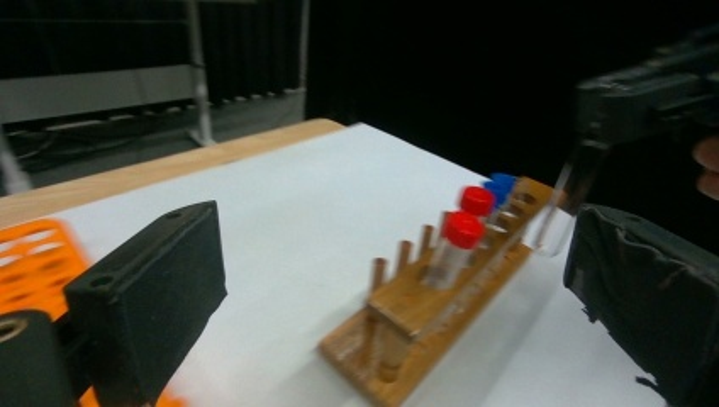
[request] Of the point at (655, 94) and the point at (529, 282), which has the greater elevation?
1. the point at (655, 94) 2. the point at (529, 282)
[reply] 1.
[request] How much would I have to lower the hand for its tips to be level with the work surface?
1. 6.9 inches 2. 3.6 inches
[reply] 1.
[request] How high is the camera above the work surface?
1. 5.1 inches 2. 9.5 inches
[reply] 2.
